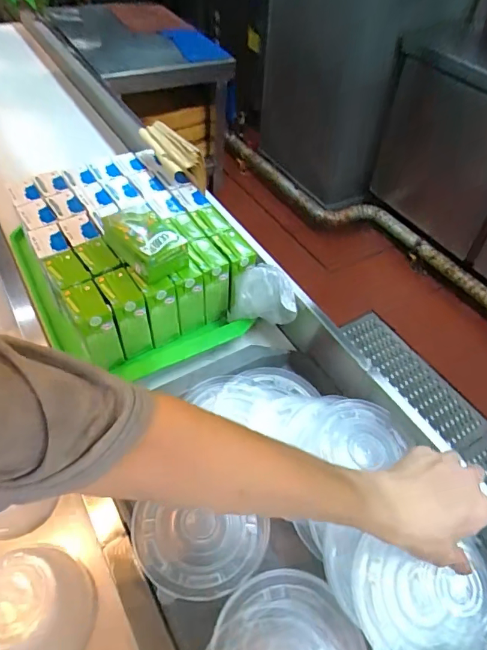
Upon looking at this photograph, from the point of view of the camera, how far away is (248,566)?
45.0 centimetres

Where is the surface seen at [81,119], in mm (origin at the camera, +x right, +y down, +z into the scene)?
(-461, -584, 1280)

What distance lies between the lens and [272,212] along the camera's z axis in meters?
1.923

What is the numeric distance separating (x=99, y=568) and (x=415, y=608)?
1.366 feet

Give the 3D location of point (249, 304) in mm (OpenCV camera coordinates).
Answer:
(9, -28, 618)

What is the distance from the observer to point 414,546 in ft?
1.132

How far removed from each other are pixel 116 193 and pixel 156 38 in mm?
892

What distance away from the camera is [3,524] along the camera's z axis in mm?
572

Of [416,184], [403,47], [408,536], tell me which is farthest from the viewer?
[416,184]

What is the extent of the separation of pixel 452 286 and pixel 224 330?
1.377 meters

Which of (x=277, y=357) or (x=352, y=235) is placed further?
(x=352, y=235)

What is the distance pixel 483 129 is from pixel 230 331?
1422mm

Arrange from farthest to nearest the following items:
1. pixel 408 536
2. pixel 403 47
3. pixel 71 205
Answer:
pixel 403 47 → pixel 71 205 → pixel 408 536

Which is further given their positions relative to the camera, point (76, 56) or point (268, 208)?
point (268, 208)

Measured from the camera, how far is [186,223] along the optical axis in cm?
65.0

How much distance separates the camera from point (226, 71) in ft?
3.957

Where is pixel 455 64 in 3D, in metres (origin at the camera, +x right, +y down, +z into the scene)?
(0.698, -0.856, 1.482)

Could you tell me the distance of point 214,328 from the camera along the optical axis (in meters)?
0.605

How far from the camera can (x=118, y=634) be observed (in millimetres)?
598

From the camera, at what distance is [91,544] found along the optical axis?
2.054 ft

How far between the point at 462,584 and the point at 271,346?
331 millimetres

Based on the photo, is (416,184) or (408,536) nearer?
(408,536)

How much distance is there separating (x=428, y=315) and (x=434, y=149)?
2.071 ft
